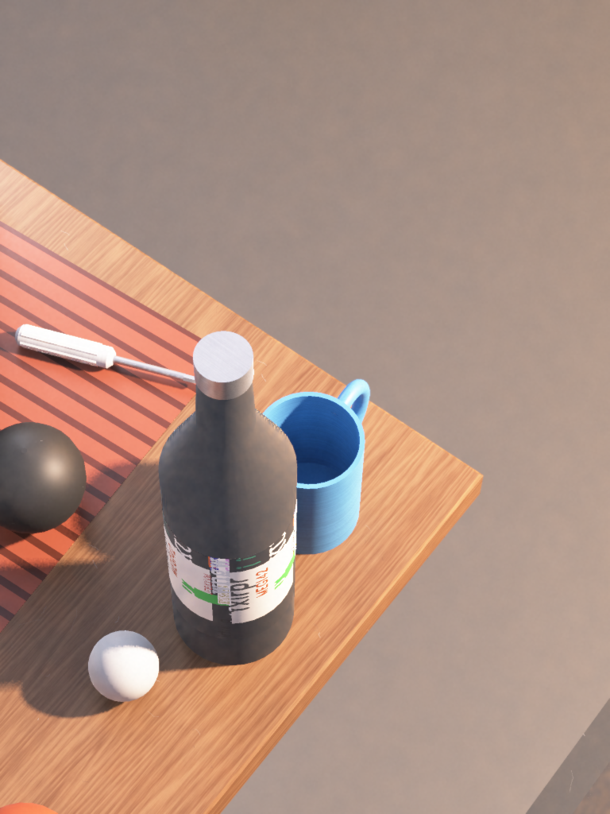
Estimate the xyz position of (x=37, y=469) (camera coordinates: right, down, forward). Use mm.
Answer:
(-164, 38, 1206)

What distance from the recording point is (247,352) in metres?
0.976

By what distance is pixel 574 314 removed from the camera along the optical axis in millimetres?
2471

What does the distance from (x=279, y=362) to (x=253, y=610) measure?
0.231m

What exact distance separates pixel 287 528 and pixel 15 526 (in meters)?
0.212

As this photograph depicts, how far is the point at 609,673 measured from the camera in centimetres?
222.6

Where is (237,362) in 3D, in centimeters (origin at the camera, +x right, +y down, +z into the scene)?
(-3.4, -2.2, 97.3)

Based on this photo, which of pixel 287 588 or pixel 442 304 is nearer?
pixel 287 588

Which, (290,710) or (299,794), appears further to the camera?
(299,794)

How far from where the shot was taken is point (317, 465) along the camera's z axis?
1.283 m

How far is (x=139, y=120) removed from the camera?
261.8cm

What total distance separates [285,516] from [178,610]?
0.465 ft

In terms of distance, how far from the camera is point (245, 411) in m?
1.002

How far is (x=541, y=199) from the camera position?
2.561 metres

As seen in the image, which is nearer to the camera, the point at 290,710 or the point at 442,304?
the point at 290,710

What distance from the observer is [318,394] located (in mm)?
1211

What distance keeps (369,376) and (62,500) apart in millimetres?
1230
